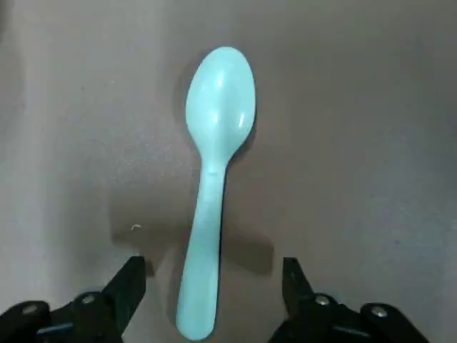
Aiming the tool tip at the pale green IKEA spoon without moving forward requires 0.5 cm right and 9.0 cm up.
